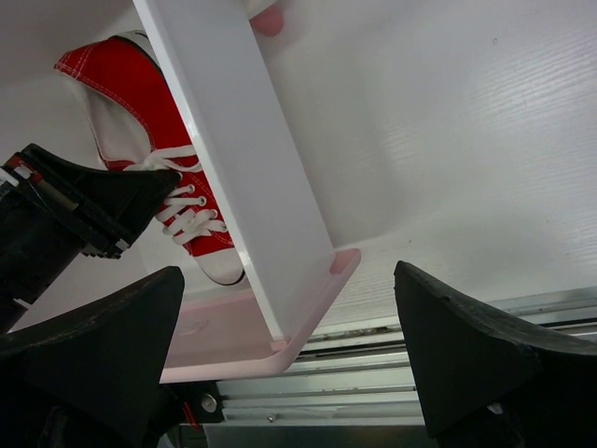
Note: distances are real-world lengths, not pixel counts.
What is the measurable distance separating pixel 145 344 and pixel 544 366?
0.339ft

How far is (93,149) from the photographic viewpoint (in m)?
0.463

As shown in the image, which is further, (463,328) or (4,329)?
(4,329)

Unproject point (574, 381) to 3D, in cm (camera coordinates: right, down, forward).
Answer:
(3.9, 2.2, 5.2)

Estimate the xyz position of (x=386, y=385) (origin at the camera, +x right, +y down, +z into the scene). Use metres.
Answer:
(0.101, 0.185, 0.428)

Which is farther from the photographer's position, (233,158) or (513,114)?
(513,114)

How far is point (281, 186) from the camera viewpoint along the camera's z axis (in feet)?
0.970

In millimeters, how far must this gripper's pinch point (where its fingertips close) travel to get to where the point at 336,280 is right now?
163

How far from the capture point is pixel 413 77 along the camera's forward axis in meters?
0.361

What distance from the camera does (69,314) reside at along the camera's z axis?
9.5 cm

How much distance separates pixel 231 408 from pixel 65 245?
381mm

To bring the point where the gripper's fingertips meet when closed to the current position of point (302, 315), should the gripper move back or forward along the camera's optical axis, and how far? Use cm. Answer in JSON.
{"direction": "forward", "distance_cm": 10.5}

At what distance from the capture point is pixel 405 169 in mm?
380

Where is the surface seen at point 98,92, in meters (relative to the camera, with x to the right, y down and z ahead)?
(-0.163, -0.108, 0.294)

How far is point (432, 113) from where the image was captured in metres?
0.360

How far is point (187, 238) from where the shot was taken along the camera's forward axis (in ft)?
1.172

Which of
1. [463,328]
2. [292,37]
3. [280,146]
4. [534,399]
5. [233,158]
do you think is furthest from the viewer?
[292,37]

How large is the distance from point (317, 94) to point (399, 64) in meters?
0.091

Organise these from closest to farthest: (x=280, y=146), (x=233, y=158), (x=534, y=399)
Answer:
1. (x=534, y=399)
2. (x=233, y=158)
3. (x=280, y=146)

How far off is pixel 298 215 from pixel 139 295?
0.679 feet

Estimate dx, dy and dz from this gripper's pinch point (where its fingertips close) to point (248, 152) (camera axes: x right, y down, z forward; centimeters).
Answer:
(-3.1, -7.1, 11.0)

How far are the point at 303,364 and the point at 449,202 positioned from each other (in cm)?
27.0

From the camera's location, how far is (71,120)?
1.465 feet

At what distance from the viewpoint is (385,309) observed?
1.357 feet

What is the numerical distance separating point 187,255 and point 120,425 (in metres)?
0.368

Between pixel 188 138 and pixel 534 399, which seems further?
pixel 188 138

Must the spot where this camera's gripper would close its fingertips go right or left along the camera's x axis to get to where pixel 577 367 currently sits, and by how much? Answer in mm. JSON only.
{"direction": "right", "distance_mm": 44}
